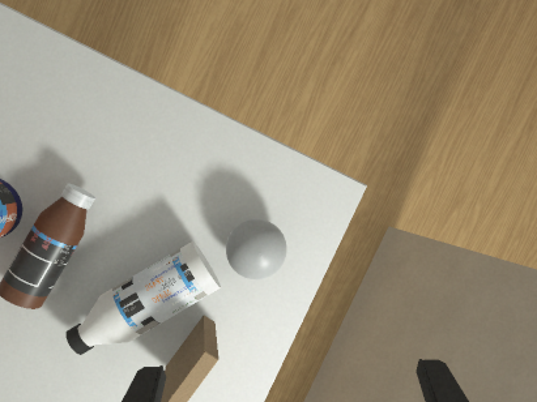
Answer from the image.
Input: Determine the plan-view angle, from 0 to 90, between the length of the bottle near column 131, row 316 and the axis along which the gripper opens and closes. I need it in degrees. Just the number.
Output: 27
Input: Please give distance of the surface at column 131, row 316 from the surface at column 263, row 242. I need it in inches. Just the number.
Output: 6
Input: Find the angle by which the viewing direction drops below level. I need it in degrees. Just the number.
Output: 81
